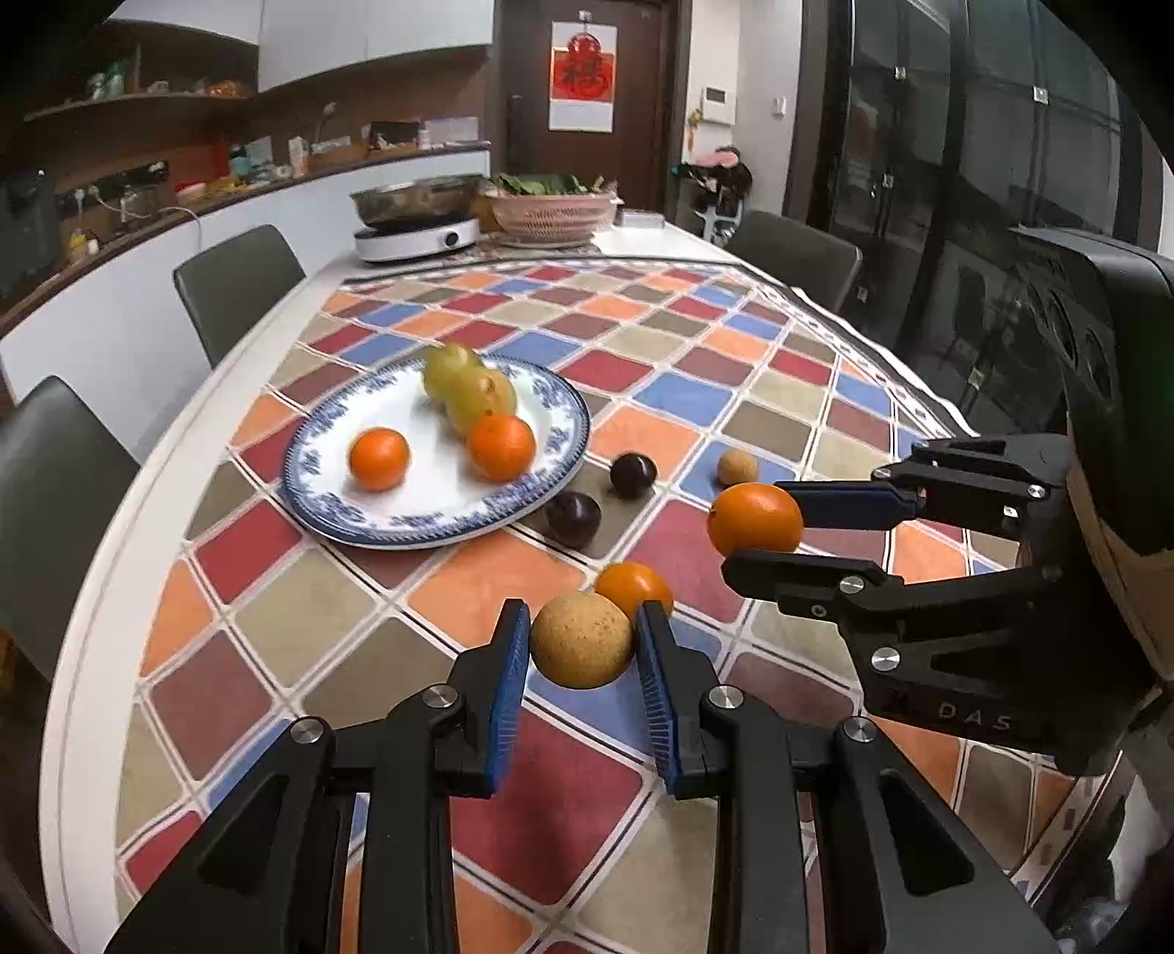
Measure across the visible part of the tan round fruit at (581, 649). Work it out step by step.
Physical size: about 2.6 cm
Endpoints: (581, 591), (581, 688)
Size in the image = 688 - 591 = 97 px
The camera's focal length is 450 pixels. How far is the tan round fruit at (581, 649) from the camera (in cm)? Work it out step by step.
Depth = focal length * physical size / size in the image = 450 * 2.6 / 97 = 12.1 cm
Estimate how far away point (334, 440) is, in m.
0.294
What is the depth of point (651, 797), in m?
0.148
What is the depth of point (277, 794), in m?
0.049
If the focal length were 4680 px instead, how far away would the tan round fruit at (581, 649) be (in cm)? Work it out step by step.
Depth = focal length * physical size / size in the image = 4680 * 2.6 / 97 = 125.4 cm
